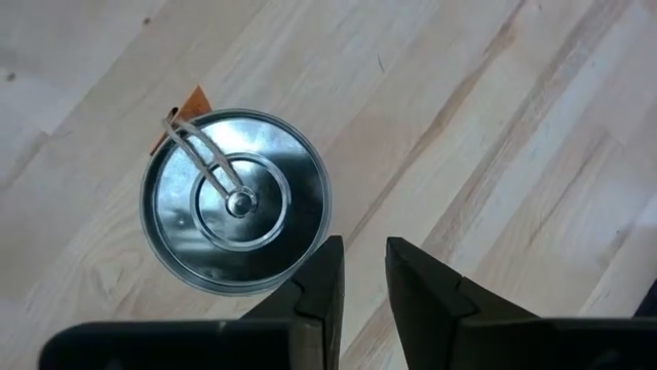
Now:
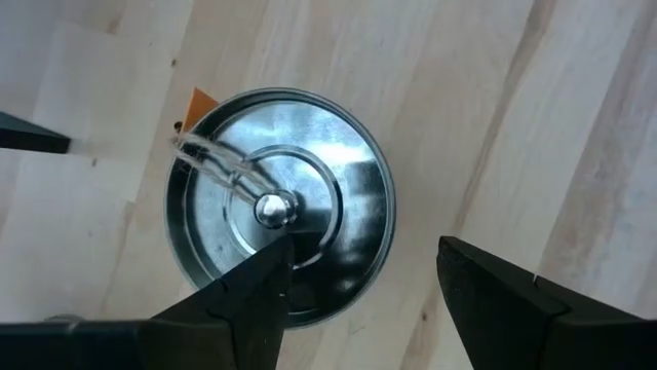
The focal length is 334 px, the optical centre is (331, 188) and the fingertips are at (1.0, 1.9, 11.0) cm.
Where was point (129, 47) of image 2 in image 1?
out of view
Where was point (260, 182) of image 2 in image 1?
[234, 179]
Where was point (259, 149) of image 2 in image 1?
[237, 152]
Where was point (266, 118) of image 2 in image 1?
[251, 131]
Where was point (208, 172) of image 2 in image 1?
[192, 157]
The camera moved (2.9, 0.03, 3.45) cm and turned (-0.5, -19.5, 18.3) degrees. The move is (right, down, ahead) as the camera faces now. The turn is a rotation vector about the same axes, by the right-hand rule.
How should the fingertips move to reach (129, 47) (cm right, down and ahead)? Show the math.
Same point in image 1: out of view, so can't triangulate
Depth by eye ≈ 21.0 cm
Right of the camera ≈ -12.9 cm
Down from the camera ≈ -9.0 cm
Offset = (right, down, depth) - fingertips = (-12.9, -9.0, 21.0) - (1.0, 1.9, 11.0) = (-13.9, -10.9, 10.0) cm
Would closing now pinch that exact spot? no
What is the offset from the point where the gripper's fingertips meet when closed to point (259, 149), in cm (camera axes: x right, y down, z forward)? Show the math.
Same point in image 1: (237, 152)
Lens distortion: small
Corrected for the turn = (237, 152) rotated by (0.5, 19.5, -18.3) degrees = (344, 163)
Parallax in x = 344 - 259 = 85 px
Pixels from centre = 344 - 331 = 13 px
Depth = (focal length * move right - pixels from centre * move ahead) / parallax = (334 * 2.9 - 13 * 3.45) / 85 = (968.6 - 44.85) / 85 = 923.75 / 85 = 10.9 cm
Right of the camera = (x - centre x) * depth / focal length = (259 - 331) * 10.9 / 334 = -2.3 cm
Down from the camera = (y - centre y) * depth / focal length = (149 - 188) * 10.9 / 334 = -1.3 cm
Offset = (right, down, depth) - fingertips = (-2.3, -1.3, 10.9) - (1.0, 1.9, 11.0) = (-3.3, -3.2, -0.1) cm
Would closing now pinch that exact spot? no
